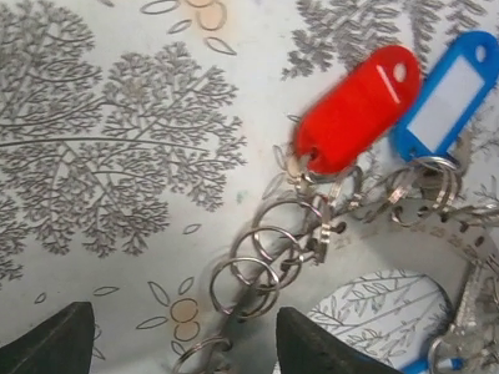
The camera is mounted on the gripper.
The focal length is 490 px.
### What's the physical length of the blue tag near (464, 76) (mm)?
48

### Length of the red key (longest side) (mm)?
46

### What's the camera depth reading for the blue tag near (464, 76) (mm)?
162

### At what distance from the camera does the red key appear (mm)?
152

